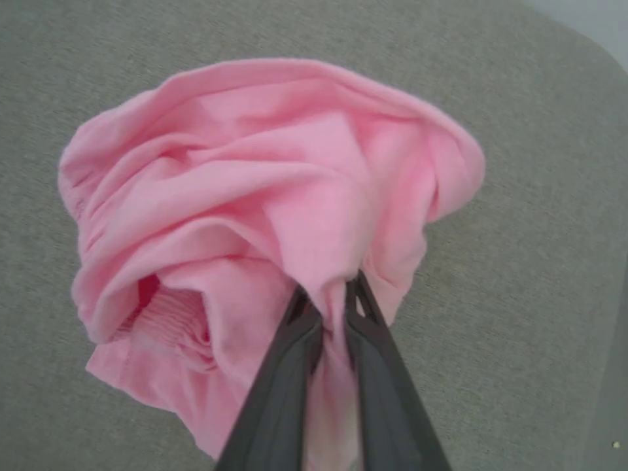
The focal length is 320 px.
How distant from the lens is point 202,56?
0.677 feet

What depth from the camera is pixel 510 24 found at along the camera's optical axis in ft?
0.803

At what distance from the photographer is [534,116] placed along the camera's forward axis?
22.9 cm

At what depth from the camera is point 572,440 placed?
192mm

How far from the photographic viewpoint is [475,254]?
20.3cm

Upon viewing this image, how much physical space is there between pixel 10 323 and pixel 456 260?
0.260 m

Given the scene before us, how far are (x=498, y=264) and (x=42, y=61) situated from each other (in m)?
0.314

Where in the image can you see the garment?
(244,184)

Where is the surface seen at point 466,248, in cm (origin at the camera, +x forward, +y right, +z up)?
(20.3, 9.9, -0.9)

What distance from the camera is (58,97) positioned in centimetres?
19.5

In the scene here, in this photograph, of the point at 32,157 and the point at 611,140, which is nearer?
the point at 32,157

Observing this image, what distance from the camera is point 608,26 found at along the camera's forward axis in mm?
332

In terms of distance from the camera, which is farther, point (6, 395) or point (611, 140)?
point (611, 140)

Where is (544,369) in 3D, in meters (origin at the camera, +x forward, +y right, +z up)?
(0.197, 0.150, -0.087)

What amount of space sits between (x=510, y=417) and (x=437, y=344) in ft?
0.218

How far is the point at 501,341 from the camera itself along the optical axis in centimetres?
19.7

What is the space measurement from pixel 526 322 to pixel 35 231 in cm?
30.0
